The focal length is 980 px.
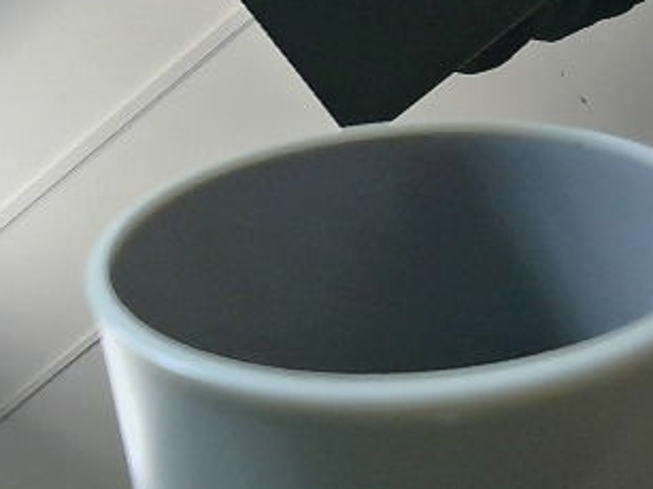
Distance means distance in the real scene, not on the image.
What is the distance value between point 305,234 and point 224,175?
16 mm

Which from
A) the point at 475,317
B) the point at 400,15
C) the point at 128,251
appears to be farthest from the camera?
the point at 400,15

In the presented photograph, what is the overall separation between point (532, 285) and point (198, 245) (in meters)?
0.048

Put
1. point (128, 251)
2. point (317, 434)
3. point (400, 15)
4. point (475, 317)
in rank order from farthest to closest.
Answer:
point (400, 15) > point (475, 317) > point (128, 251) > point (317, 434)

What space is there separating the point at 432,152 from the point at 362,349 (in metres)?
0.032

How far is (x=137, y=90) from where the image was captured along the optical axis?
2.635m

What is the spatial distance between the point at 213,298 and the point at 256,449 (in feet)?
0.156

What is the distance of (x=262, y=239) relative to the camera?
139 mm

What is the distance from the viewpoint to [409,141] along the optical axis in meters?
0.137

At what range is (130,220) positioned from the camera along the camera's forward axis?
0.122m

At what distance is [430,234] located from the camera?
0.143 m

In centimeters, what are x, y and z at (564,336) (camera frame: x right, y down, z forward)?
(3.4, 1.3, 14.1)

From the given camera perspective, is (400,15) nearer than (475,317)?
No

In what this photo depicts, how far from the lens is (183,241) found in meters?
0.131

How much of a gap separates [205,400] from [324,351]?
57mm

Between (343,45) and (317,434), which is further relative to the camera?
(343,45)

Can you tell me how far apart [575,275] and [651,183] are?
2.0 centimetres

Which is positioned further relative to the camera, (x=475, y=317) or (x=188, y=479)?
(x=475, y=317)

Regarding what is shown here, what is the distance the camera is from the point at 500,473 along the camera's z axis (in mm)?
90

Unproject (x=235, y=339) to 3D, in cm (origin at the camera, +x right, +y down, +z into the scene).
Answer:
(-1.3, 1.3, 14.0)

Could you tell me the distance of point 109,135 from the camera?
2.674 m

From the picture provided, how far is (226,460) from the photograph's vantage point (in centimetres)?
9.3

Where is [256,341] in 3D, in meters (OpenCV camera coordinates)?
(-0.010, 0.014, 0.142)
